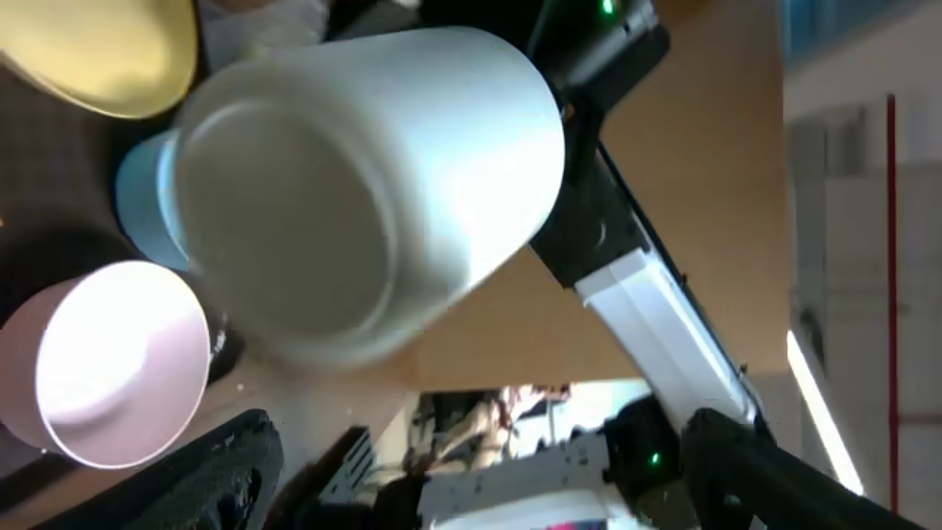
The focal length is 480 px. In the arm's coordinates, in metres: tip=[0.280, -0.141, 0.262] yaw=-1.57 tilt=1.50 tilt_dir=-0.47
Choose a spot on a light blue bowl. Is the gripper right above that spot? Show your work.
Light blue bowl: pixel (149, 218)
Spot straight below the gripper: left of the image
Gap right in the image ≈ 0.104 m
Gap up in the image ≈ 0.184 m
Image right, in the arm's axes = (cos(yaw), sin(yaw)) = (cos(-1.57), sin(-1.57)) = (0.001, -1.000)
Image up, in the arm's axes = (-sin(yaw), cos(yaw)) = (1.000, 0.001)
Move = gap right × image right + gap up × image up = 0.104 × (0.001, -1.000) + 0.184 × (1.000, 0.001) = (0.184, -0.104) m
Goal = tip + move = (0.280, -0.141) + (0.184, -0.104) = (0.464, -0.245) m
Length of the move = √(0.184² + (-0.104)²) = 0.211 m
Lined up (within 0.02 m)? 0.211 ≥ 0.02, so no
